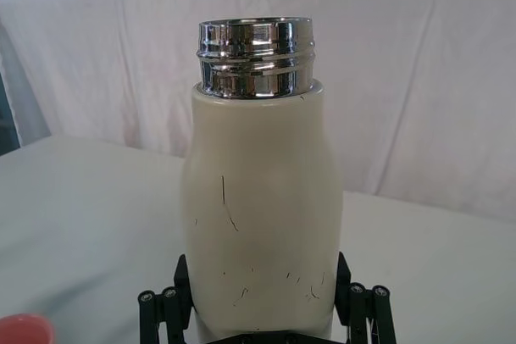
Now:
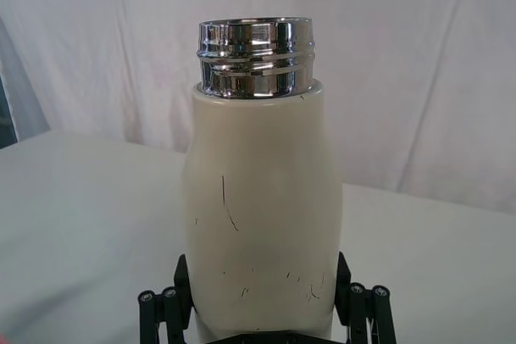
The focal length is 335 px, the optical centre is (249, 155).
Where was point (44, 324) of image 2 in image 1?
[63, 313]
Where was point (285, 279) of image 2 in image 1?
moved
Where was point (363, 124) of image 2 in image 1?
[345, 134]
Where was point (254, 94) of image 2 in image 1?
moved
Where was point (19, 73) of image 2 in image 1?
[21, 78]
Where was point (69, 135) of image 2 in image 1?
[71, 139]
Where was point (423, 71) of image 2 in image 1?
[398, 88]
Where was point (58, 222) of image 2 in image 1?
[68, 223]
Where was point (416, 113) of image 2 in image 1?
[392, 124]
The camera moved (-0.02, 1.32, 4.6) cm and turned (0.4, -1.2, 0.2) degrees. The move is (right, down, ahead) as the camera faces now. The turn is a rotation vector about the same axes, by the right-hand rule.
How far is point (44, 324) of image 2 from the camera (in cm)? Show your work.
In image 1: (63, 313)
Lens distortion: small
Without the rotation = (63, 313) rotated by (-0.4, 1.2, -0.2) degrees = (72, 315)
Parallax in x = 72 - 44 = 28 px
Pixels from centre = 72 - 249 = -177 px
Depth = (focal length × move right - pixels from centre × move ahead) / parallax = (335 × (-0.02) - (-177) × 4.6) / 28 = (-6.7 - (-814.2)) / 28 = 807.5 / 28 = 28.8 cm
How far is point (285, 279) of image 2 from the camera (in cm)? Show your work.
In image 1: it moved, so can't triangulate
Depth ≈ 13.0 cm
